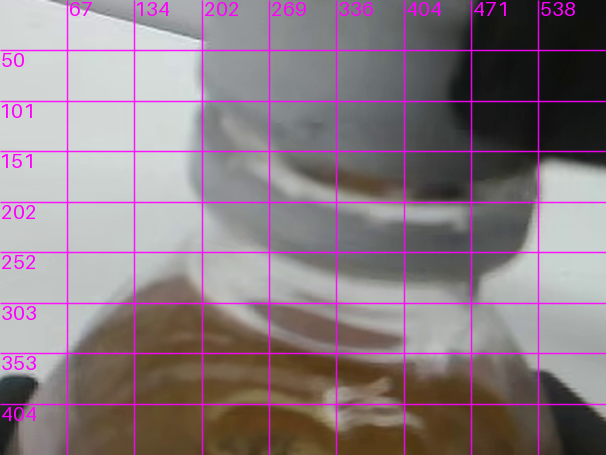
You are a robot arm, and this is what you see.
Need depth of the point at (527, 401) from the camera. 0.108 m
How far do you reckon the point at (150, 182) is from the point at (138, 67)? 0.163 m
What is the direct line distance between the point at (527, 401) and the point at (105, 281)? 0.302 m
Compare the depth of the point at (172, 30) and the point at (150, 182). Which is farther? The point at (172, 30)
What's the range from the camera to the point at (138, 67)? 0.603 m
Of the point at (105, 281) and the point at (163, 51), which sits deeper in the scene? The point at (163, 51)
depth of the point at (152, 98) 0.563 m
